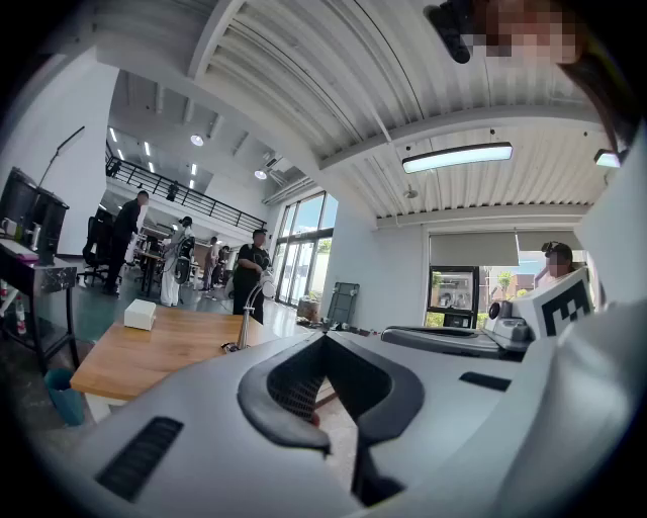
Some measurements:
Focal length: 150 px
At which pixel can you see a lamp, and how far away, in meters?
246,316, 0.68 m
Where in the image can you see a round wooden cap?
I don't see any round wooden cap in this image.
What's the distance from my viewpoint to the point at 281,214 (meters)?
about 6.91 m
